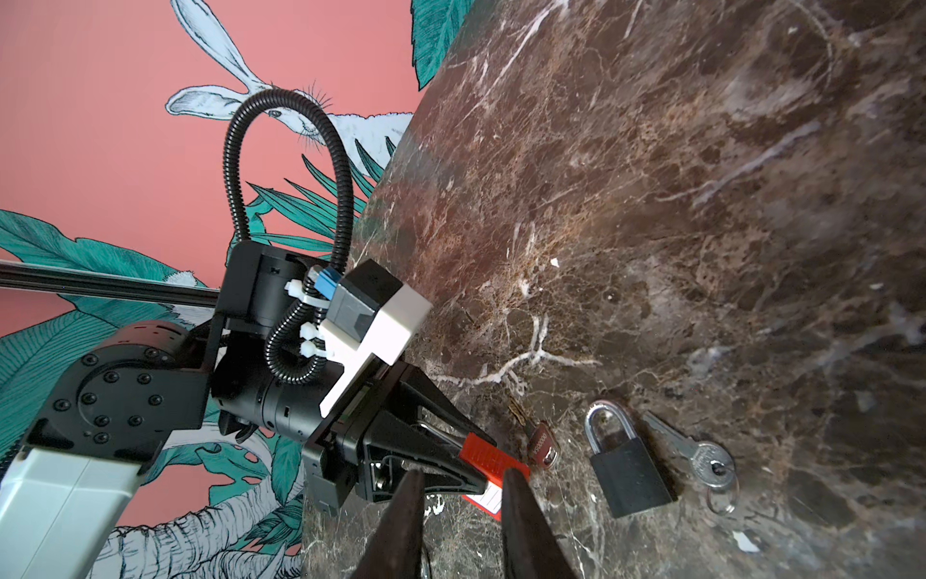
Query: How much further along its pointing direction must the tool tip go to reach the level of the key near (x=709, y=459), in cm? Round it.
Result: 3 cm
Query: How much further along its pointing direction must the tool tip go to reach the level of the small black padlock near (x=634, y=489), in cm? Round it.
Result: 4 cm
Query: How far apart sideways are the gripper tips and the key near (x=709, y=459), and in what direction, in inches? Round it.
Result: 4 in right
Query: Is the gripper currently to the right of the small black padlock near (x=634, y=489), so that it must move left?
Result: Nope
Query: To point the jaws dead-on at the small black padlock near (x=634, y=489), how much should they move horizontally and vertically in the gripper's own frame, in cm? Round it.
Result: 9 cm right and 6 cm down
